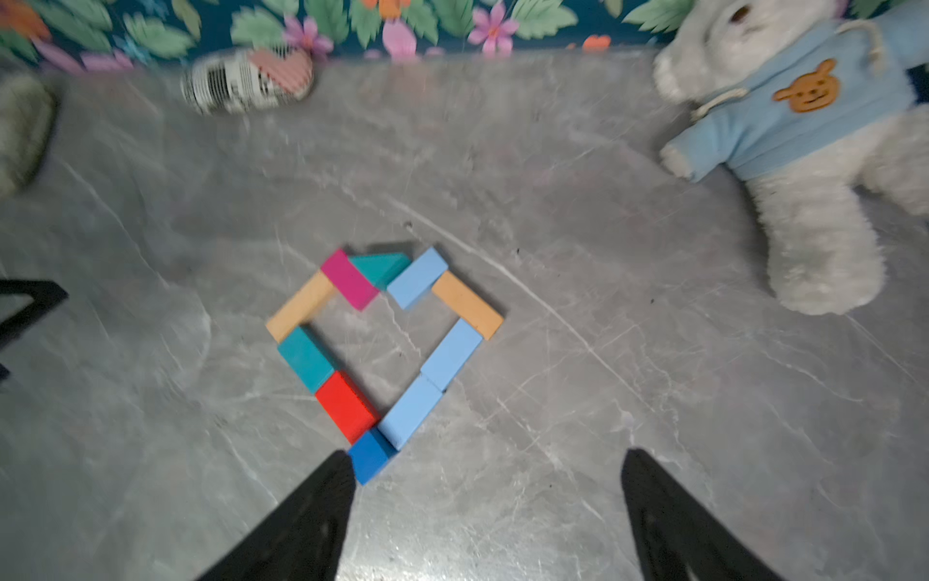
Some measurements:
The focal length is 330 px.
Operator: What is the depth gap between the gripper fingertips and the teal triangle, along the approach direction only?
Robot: roughly 23.4 cm
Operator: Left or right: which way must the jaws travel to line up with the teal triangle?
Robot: left
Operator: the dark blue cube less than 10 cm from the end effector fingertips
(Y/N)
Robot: N
